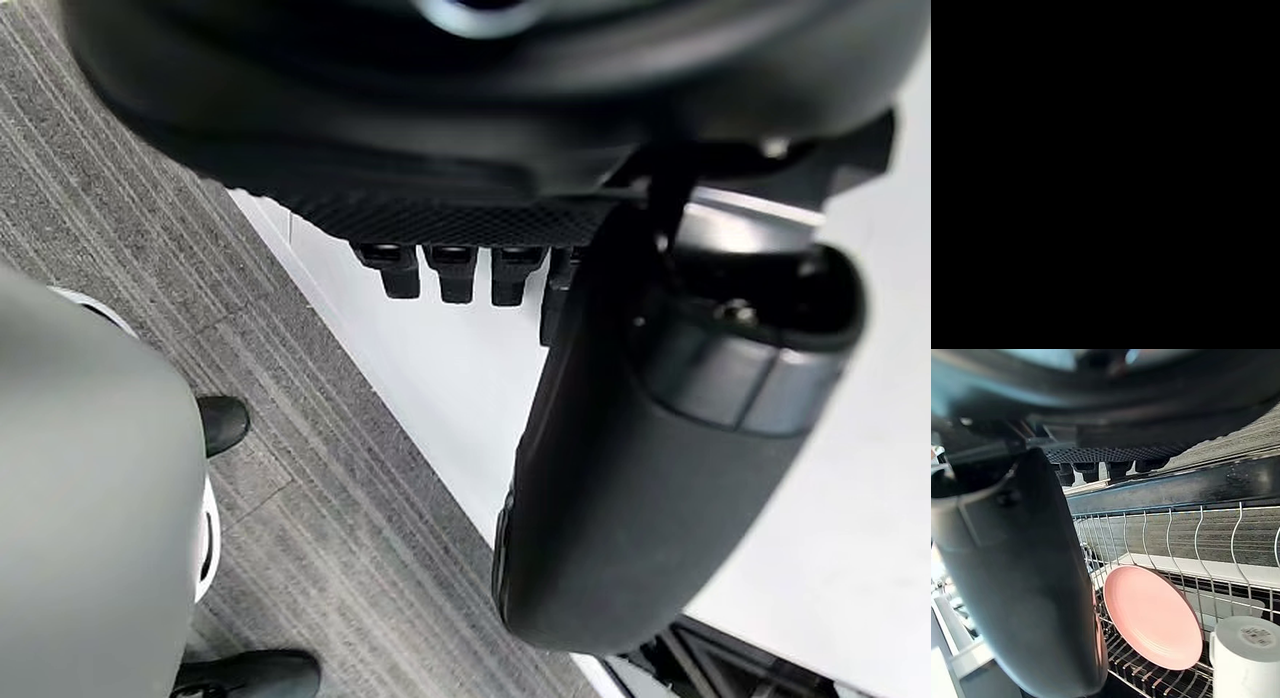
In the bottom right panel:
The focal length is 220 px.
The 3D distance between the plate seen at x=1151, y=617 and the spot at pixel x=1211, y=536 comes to 504 mm.
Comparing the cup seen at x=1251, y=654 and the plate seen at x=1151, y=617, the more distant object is the plate.
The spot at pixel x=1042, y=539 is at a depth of 55 mm.
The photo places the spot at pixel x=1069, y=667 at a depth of 65 mm.
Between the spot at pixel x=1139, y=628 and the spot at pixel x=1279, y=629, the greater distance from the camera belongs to the spot at pixel x=1139, y=628.
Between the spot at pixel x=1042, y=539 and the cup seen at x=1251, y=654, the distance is 264 mm.
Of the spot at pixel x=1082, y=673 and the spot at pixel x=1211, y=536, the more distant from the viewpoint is the spot at pixel x=1211, y=536.
